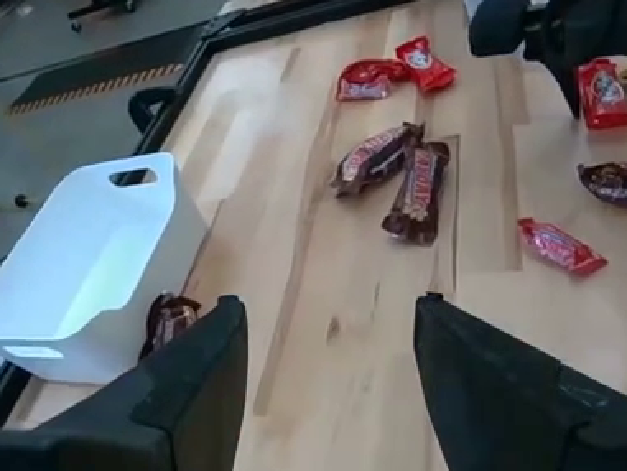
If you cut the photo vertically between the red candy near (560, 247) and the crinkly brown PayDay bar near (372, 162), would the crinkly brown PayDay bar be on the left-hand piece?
yes

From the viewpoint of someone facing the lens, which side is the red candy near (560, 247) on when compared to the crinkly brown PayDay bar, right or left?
left

